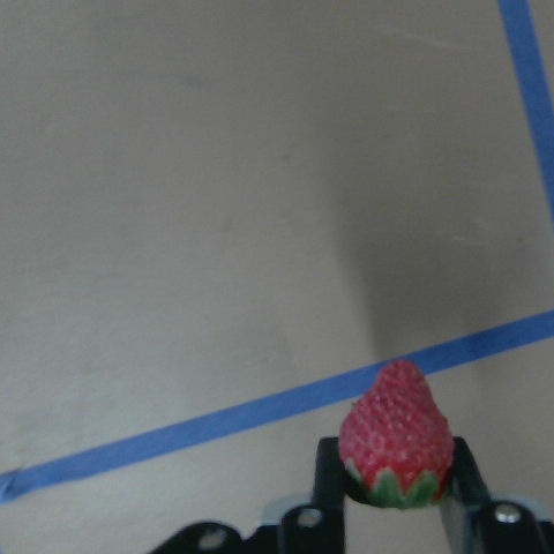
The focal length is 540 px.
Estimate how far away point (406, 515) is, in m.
0.200
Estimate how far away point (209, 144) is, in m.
0.173
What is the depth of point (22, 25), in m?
0.163
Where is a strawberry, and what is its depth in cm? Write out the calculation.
Position in the image: (397, 444)
Opposite edges: (368, 389), (427, 505)
Span in the image = √((427 − 368)² + (505 − 389)²) = 130 px
Actual span ≈ 3.0 cm
Depth = focal length × actual span ÷ span in the image = 540 × 3.0 ÷ 130 = 12.5 cm
